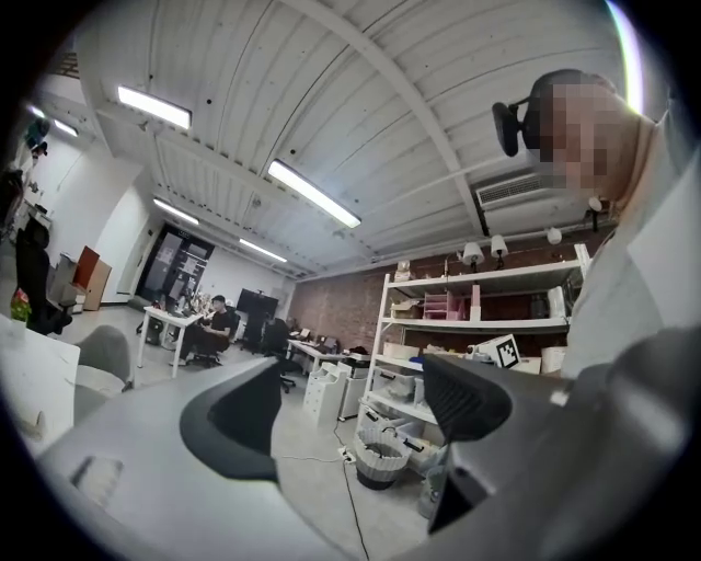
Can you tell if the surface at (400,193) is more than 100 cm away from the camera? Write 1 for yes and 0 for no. 1
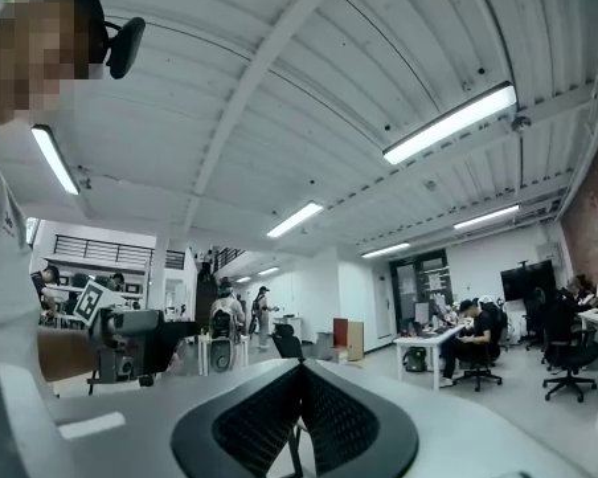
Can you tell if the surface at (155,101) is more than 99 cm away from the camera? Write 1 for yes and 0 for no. 1
